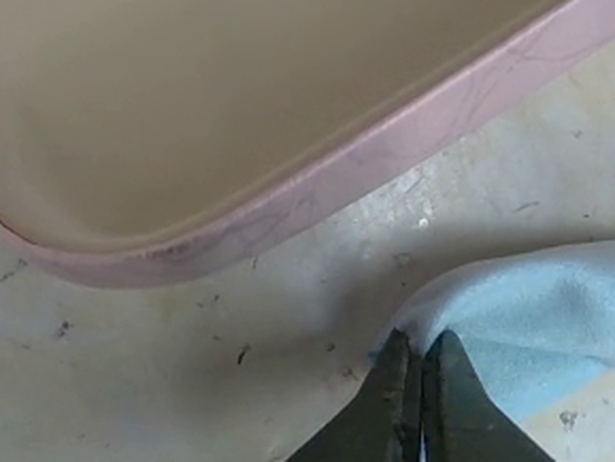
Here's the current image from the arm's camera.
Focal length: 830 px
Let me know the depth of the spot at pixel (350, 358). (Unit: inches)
5.9

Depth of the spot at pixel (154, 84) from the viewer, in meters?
0.131

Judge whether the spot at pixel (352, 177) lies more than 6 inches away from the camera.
no

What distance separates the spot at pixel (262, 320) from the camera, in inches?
5.7

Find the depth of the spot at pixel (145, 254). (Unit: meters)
0.088

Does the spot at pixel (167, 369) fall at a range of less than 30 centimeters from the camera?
yes

